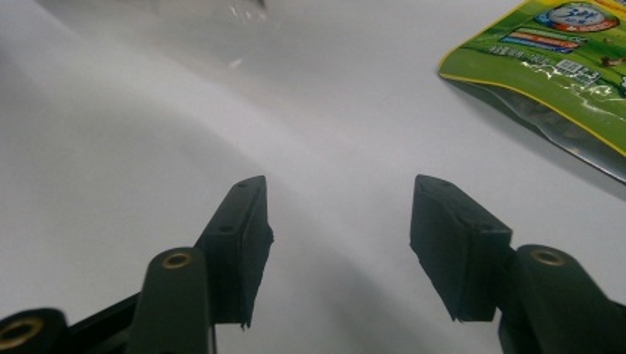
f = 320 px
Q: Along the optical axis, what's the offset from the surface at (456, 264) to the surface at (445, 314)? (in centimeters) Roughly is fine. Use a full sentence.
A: The range offset of the surface at (445, 314) beyond the surface at (456, 264) is 5 centimeters.
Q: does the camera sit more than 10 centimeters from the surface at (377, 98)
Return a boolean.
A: true
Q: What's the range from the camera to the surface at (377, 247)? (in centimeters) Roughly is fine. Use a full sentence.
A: Measured from the camera, the surface at (377, 247) is 14 centimeters away.
